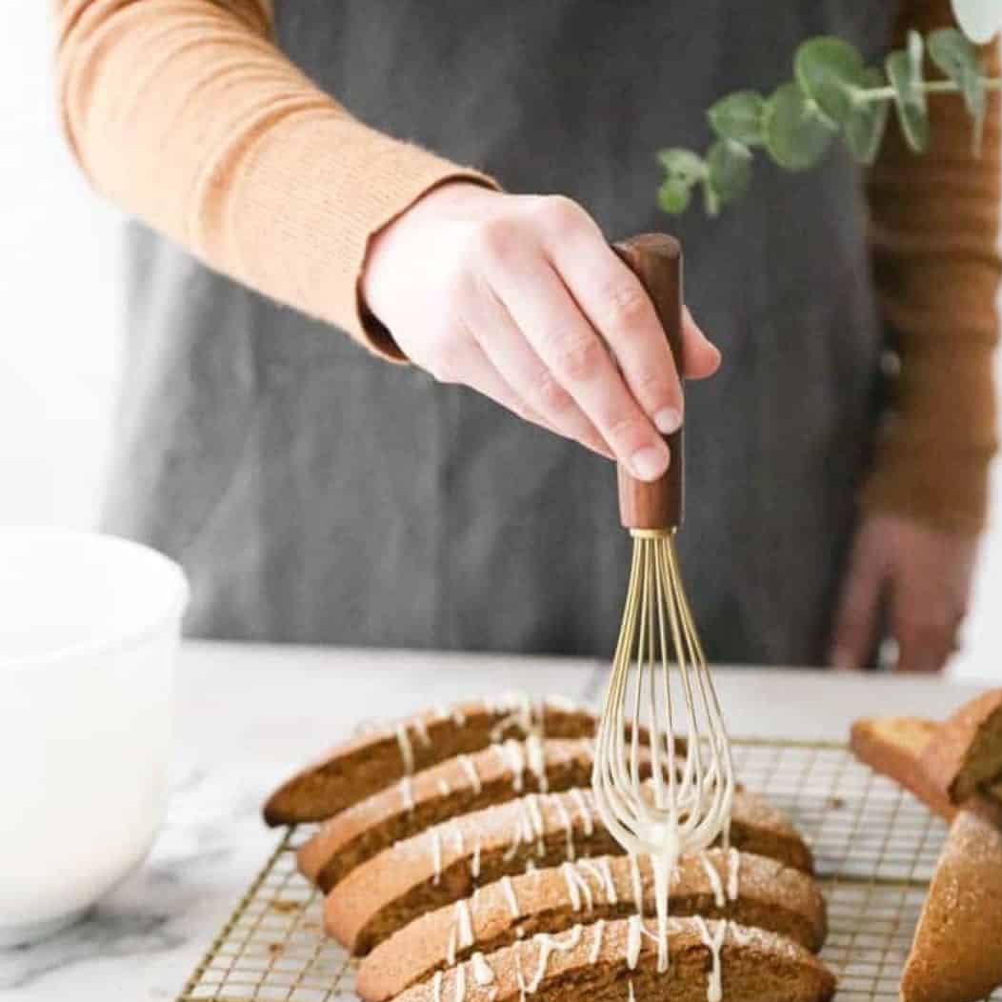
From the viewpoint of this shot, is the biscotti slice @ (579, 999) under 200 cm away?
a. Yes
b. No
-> a.
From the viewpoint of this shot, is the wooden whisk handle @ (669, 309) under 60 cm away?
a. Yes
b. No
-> b.
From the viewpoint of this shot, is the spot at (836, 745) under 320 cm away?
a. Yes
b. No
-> a.
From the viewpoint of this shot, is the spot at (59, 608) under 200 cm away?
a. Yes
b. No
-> a.
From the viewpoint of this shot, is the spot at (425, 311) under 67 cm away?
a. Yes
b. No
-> b.
